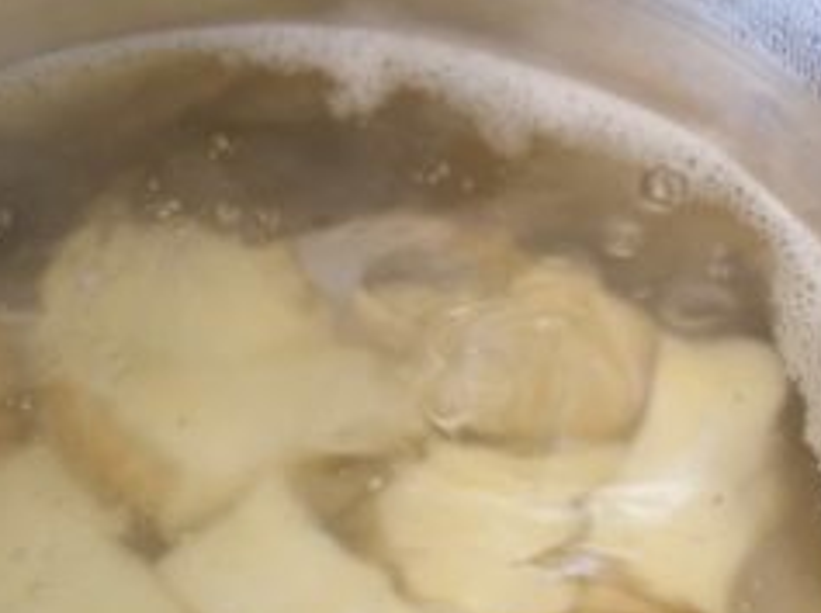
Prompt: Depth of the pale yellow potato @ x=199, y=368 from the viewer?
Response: About 43.7 centimeters.

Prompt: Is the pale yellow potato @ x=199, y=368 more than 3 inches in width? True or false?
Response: False.

